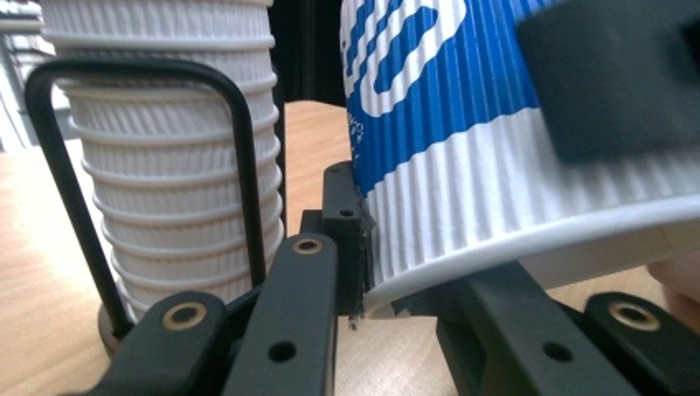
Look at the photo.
The camera sees pixel (116,245) at a depth of six inches.
Pixel (114,132) lies at a distance from pixel (370,121) of about three inches.
Between pixel (167,172) and the cup at (463,165), the nearer to the camera turns out to be the cup at (463,165).
